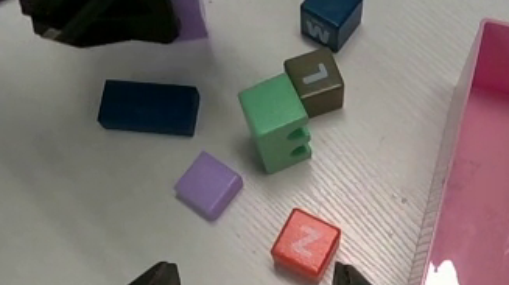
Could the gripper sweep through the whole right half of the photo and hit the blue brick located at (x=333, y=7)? yes
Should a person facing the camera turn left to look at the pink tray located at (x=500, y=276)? yes
